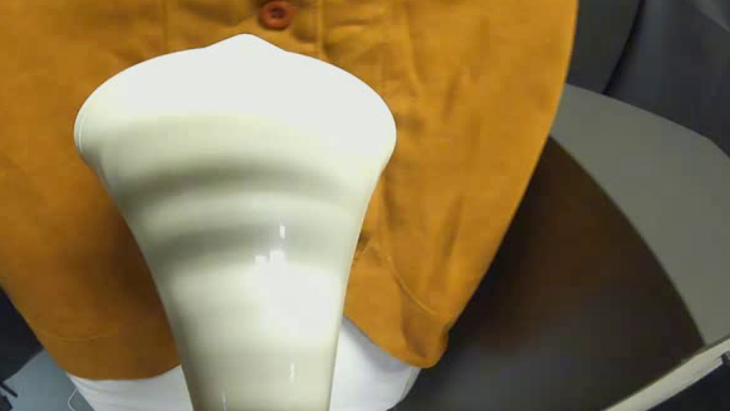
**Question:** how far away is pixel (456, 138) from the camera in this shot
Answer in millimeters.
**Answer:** 217 mm

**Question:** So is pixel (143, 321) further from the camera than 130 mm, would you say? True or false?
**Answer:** true

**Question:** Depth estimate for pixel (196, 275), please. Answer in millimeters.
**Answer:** 98 mm

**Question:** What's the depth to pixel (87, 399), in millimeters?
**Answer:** 266 mm

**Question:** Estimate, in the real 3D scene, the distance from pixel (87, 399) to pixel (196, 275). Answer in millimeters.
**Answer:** 314 mm

